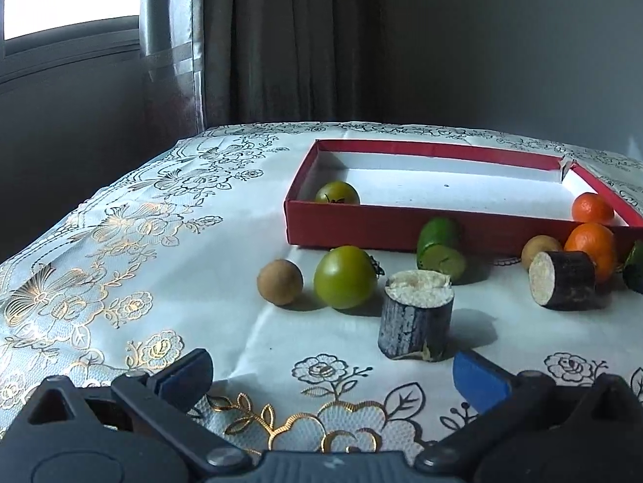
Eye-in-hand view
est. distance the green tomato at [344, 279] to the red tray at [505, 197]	240 mm
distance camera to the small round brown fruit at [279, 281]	195 mm
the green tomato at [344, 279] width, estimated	32 mm
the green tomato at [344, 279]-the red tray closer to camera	the green tomato
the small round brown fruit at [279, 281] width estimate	25 mm
